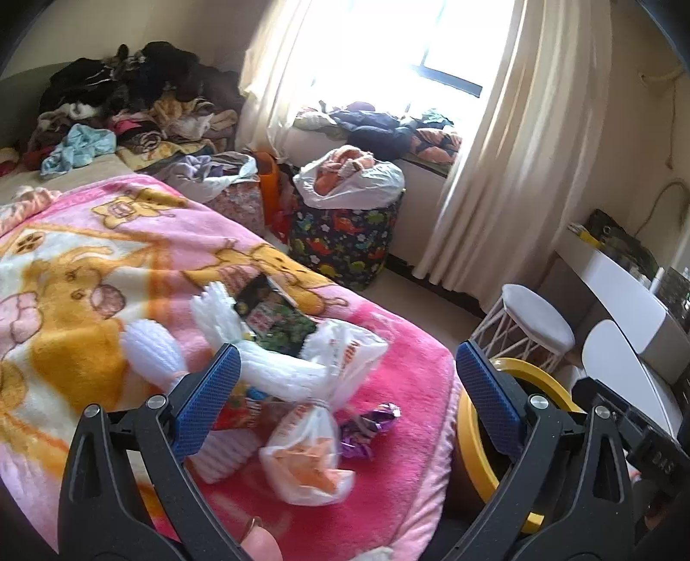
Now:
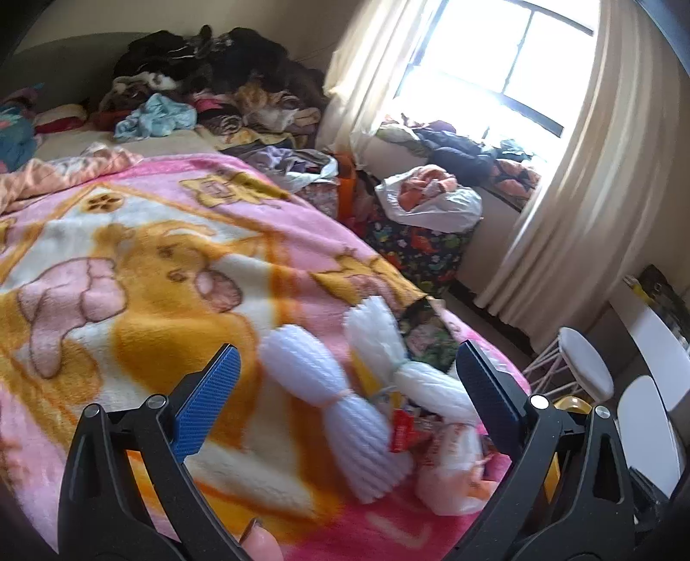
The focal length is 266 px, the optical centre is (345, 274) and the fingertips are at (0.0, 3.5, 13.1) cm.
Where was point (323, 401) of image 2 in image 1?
[165, 384]
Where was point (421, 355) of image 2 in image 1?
[266, 334]
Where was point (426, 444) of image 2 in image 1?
[271, 426]
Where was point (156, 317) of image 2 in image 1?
[59, 331]
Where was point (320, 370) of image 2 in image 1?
[157, 355]
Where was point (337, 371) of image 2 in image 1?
[172, 355]
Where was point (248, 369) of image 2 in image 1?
[119, 363]
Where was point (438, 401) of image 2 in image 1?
[254, 378]
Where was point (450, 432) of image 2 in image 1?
[291, 413]
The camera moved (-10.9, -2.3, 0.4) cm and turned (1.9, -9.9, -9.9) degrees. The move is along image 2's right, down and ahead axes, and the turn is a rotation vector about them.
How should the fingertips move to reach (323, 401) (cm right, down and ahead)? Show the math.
In image 1: (165, 384)
Lens distortion: too large to triangulate
Estimated depth ≈ 17.3 cm
Right of the camera ≈ -1.5 cm
Down from the camera ≈ 9.0 cm
Offset = (right, down, depth) - fingertips = (-1.5, 9.0, 17.3) - (0.0, 3.5, 13.1) = (-1.5, 5.5, 4.2) cm
Between the fingers? no
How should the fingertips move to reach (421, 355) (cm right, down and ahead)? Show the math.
In image 1: (266, 334)
Lens distortion: too large to triangulate
Estimated depth ≈ 23.1 cm
Right of the camera ≈ 7.1 cm
Down from the camera ≈ 7.5 cm
Offset = (right, down, depth) - fingertips = (7.1, 7.5, 23.1) - (0.0, 3.5, 13.1) = (7.1, 4.0, 10.0) cm
Between the fingers? no
